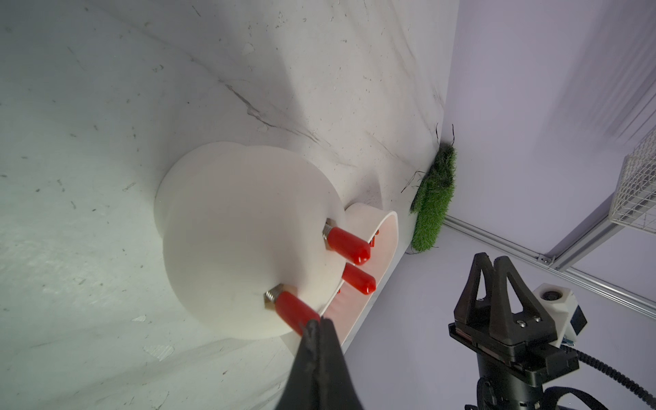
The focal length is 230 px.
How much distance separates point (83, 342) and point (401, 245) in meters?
0.72

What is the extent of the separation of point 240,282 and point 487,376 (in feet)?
1.01

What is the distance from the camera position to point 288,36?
0.19m

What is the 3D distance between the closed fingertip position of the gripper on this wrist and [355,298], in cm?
35.8

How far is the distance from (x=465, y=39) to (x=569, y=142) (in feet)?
0.96

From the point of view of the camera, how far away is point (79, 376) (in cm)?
16.3

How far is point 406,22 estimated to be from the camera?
30.7cm

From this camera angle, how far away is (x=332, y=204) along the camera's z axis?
0.14m

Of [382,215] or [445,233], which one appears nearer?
[382,215]

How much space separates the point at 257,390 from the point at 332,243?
14.69 inches

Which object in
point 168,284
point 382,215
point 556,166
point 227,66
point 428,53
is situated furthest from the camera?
point 556,166

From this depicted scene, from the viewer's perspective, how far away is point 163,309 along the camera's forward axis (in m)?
0.19

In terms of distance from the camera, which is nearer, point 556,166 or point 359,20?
point 359,20

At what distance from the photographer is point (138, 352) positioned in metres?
0.19

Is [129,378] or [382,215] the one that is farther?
[382,215]

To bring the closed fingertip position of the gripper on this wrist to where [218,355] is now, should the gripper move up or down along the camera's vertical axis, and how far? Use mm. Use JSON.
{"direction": "down", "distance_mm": 117}

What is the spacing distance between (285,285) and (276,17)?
0.18 m

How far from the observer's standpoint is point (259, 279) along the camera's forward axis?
109mm

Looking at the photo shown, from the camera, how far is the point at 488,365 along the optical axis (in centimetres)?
25.4

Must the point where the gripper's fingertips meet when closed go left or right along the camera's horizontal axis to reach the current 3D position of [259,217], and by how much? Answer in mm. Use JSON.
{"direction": "left", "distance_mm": 30}

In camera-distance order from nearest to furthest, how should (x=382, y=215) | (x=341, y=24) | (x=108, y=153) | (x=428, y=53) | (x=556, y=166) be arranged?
(x=108, y=153) → (x=341, y=24) → (x=382, y=215) → (x=428, y=53) → (x=556, y=166)

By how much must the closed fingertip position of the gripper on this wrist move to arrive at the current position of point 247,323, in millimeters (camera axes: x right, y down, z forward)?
(-37, 6, 19)

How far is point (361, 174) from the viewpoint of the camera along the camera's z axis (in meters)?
0.37

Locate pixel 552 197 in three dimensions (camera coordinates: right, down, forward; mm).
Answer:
(580, -9, 578)

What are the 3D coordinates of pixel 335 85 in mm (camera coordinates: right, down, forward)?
(14, -118, 251)

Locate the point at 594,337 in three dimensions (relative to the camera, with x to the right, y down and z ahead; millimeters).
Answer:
(732, 341, 618)

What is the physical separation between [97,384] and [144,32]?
0.23 metres
